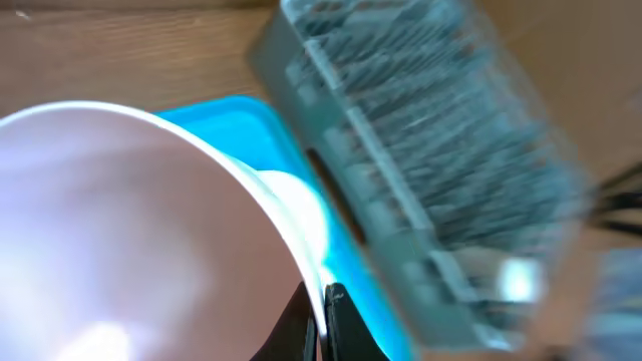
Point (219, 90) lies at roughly 15.6 inches from the camera.
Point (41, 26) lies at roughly 12.8 inches from the camera.
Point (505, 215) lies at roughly 22.1 inches from the camera.
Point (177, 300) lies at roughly 5.1 inches from the camera.
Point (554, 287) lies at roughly 23.2 inches from the camera.
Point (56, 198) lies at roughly 4.3 inches from the camera.
